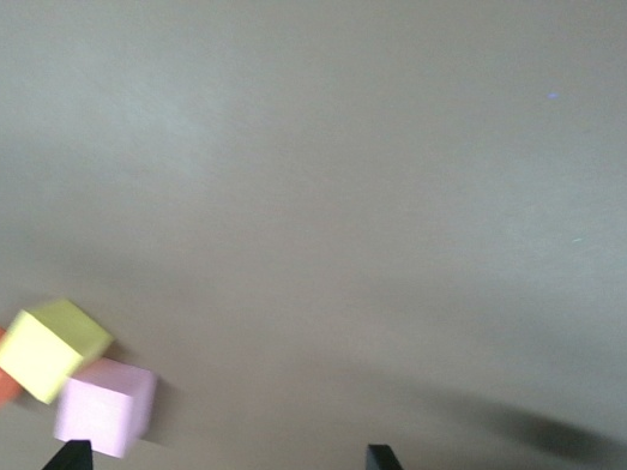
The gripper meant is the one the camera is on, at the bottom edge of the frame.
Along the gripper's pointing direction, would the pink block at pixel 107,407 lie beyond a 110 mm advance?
Yes.
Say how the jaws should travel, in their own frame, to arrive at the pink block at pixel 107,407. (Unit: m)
It's 0.122 m to the left, 0.058 m down and 0.235 m forward.
